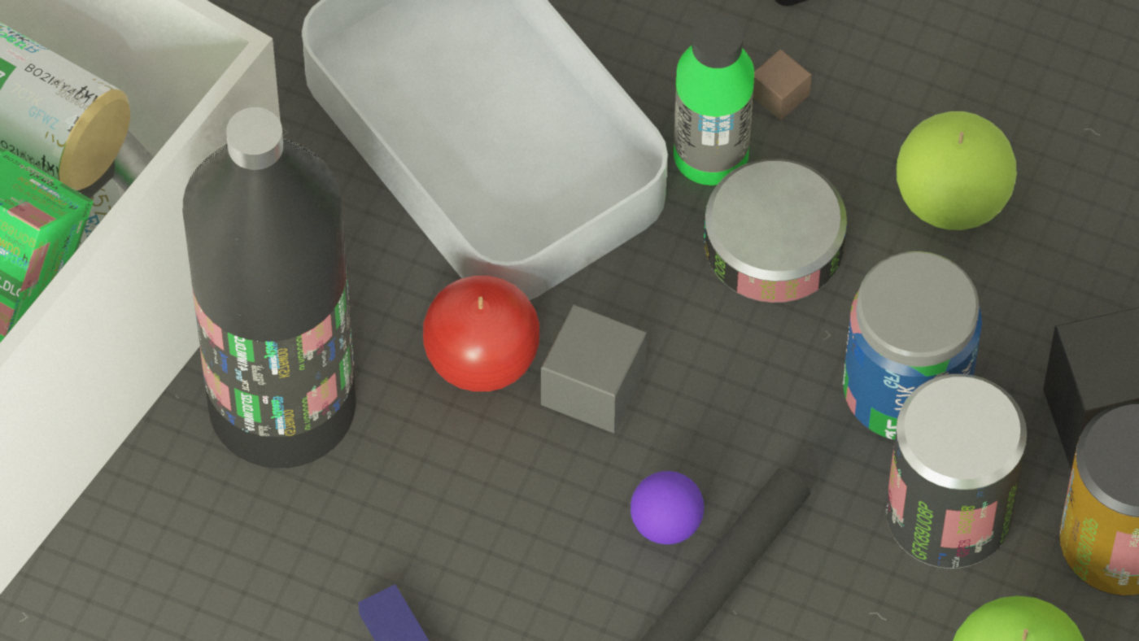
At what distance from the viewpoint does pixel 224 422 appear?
2.845 meters

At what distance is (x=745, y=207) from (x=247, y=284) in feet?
1.226

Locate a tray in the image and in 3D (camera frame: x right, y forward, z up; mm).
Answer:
(490, 130), at (-49, 2978, 117)

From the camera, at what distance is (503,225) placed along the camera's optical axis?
294.5 centimetres

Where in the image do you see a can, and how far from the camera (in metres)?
(955, 470), 2.744 metres

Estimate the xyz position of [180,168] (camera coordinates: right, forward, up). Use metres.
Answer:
(-0.219, 2.731, 0.085)

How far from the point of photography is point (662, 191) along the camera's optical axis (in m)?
2.933

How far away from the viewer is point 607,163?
2.966 metres

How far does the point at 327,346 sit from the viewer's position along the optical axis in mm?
2767

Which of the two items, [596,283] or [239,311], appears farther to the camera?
[596,283]

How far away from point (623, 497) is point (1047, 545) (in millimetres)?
250

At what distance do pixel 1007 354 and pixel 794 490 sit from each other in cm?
16.9

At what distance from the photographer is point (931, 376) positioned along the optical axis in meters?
2.802

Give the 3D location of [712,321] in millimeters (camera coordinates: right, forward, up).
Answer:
(86, 2916, -1)

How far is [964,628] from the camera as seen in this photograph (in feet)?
9.043

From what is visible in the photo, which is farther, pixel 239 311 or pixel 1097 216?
pixel 1097 216

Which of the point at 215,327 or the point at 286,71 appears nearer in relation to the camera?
the point at 215,327

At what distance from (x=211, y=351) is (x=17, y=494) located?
13.8 centimetres

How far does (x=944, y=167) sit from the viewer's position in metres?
2.896
